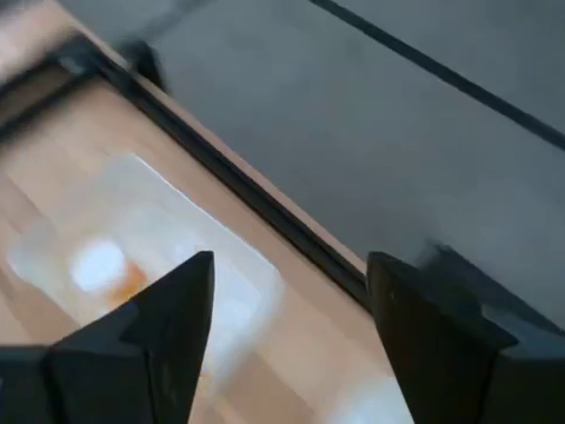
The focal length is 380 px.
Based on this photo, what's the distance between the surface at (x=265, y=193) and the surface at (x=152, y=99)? Straight line: 7.4 in.
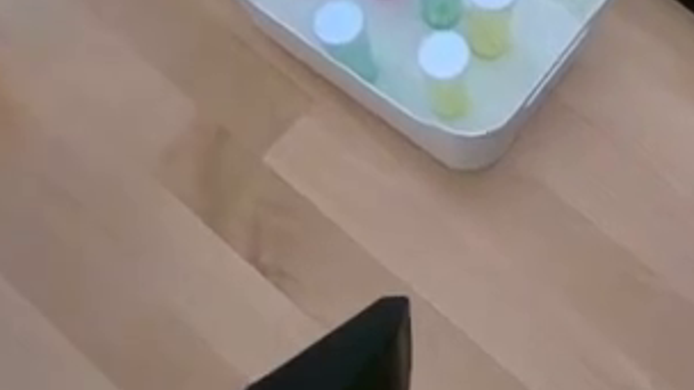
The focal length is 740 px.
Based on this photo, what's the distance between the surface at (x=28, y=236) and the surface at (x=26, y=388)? Straight line: 3.3 in.
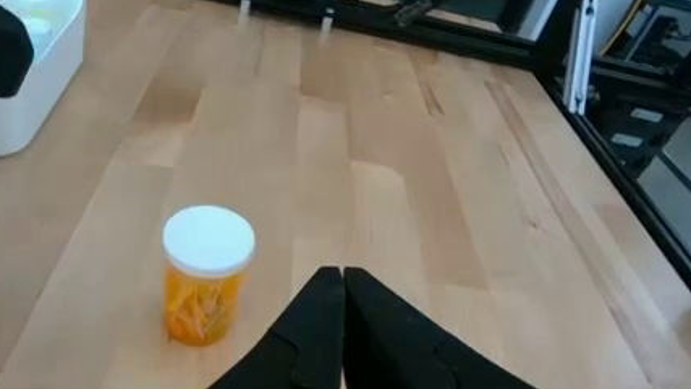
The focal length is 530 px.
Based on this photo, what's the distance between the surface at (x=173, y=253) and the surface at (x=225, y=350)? Straight line: 2.8 in.
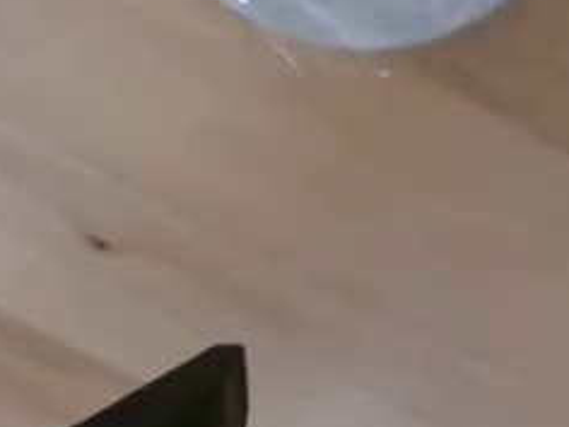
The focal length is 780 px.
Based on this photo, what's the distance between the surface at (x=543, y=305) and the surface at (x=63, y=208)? Straight line: 4.0 in.
